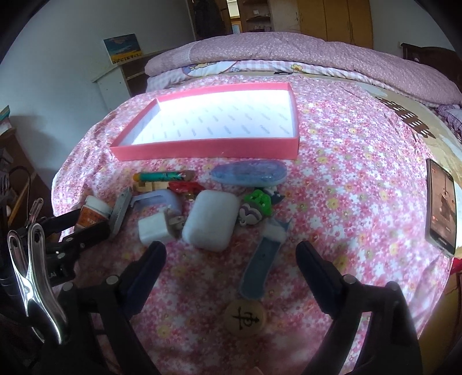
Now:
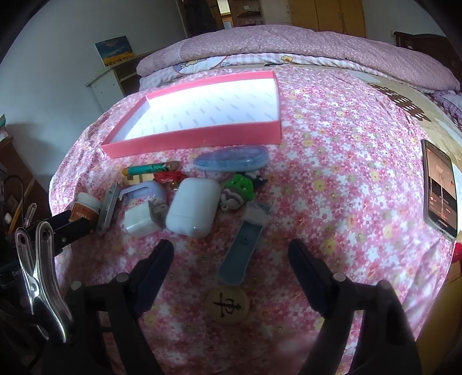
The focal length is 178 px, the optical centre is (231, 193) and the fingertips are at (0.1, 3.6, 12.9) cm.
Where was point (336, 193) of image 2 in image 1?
[349, 211]
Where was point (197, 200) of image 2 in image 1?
[216, 214]
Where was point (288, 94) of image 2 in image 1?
[302, 107]
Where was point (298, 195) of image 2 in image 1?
[313, 212]
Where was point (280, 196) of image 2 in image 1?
[296, 212]
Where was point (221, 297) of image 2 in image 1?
[239, 311]
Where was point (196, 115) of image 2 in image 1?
[209, 123]
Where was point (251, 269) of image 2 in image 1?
[268, 283]
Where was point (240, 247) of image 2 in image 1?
[258, 263]
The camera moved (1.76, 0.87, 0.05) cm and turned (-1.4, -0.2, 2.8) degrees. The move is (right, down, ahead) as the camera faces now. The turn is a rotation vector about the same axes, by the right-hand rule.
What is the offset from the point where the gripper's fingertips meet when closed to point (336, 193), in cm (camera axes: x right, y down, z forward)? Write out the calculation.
Same point in image 1: (349, 211)
Lens distortion: too large to triangulate
Estimated depth ≈ 14.3 cm
Right of the camera ≈ 9.7 cm
Down from the camera ≈ -0.1 cm
Offset = (right, down, depth) - fingertips = (9.7, -0.1, 14.3) - (0.1, 3.6, 12.9) = (9.6, -3.7, 1.4) cm
Between the fingers? no
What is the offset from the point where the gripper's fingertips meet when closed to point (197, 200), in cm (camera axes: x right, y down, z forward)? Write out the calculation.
Same point in image 1: (216, 214)
Lens distortion: small
Corrected for the turn = (216, 214) rotated by (1.4, 0.2, -2.8) degrees = (218, 210)
Disparity in x = 218 - 197 = 21 px
Pixels from centre = 218 - 231 = -13 px
Depth = (focal length · move right - pixels from centre · move ahead) / disparity = (178 · 1.76 - (-13) · 0.05) / 21 = (313.28 - (-0.65)) / 21 = 313.93 / 21 = 14.9 cm
Right of the camera = (x - centre x) · depth / focal length = (197 - 231) · 14.9 / 178 = -2.8 cm
Down from the camera = (y - centre y) · depth / focal length = (200 - 193) · 14.9 / 178 = 0.6 cm
Offset = (right, down, depth) - fingertips = (-2.8, 0.6, 14.9) - (0.1, 3.6, 12.9) = (-2.9, -3.0, 2.0) cm
Between the fingers? no
